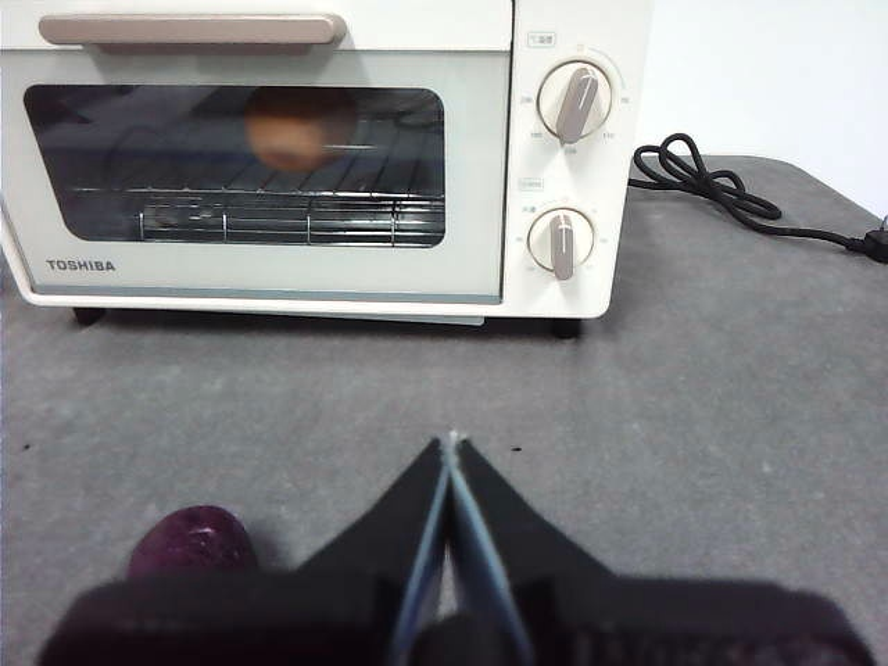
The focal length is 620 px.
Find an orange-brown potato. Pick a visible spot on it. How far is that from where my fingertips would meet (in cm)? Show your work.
Where the fingertips would meet: pixel (460, 481), depth ≈ 12.3 cm
Orange-brown potato: pixel (294, 124), depth ≈ 32.5 cm
Ahead = object depth − fingertip depth = 32.5 − 12.3 = 20.2 cm
Right of the fingertips ≈ -8.4 cm
Down from the fingertips ≈ -13.7 cm
Straight-line distance = √(ahead² + right² + down²) = √(20.2² + (-8.4)² + (-13.7)²) = 25.8 cm
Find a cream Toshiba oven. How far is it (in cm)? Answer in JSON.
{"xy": [325, 158], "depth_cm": 33.4}
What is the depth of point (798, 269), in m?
0.500
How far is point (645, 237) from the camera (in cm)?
55.2
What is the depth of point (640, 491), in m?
0.294
